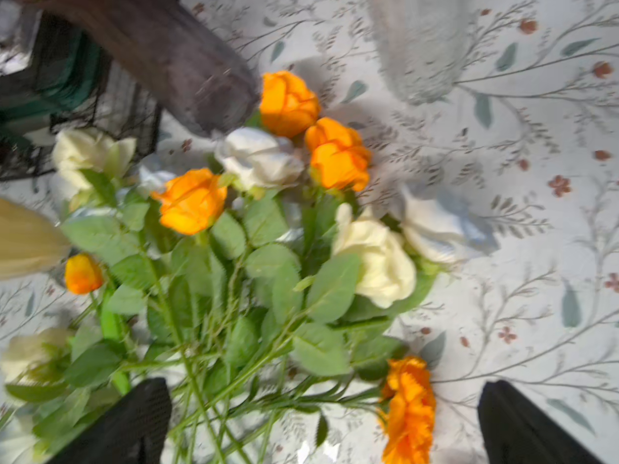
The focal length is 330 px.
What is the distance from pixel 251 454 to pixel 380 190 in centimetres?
26.1

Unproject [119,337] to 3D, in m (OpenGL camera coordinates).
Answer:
(-0.204, -0.104, -0.379)

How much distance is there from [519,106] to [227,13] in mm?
374

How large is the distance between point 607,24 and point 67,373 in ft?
1.98

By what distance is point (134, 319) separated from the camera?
1.314 ft

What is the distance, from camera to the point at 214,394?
1.051ft

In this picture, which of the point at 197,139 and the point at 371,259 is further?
the point at 197,139

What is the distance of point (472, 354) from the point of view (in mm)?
272

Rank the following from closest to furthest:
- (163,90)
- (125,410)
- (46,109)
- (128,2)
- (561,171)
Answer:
(125,410), (128,2), (561,171), (163,90), (46,109)

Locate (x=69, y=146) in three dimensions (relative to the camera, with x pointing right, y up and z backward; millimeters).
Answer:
(-237, 81, -338)

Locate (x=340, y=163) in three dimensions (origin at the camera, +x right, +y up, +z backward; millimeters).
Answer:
(28, 57, -291)

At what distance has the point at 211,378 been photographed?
0.33 m

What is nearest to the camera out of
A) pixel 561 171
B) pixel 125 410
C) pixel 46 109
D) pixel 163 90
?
pixel 125 410

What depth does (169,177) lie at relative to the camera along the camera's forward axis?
0.35m

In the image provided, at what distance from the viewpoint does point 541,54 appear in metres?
0.29

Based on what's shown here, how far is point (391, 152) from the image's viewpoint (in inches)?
12.72

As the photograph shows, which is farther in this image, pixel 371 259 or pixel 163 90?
pixel 163 90

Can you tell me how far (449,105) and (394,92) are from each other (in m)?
0.06

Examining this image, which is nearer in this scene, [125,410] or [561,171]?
[125,410]

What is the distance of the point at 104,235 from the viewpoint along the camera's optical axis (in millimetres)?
354

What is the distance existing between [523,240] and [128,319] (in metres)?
0.41

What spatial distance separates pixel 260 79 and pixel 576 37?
1.063ft

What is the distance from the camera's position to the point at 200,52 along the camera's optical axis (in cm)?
30.8
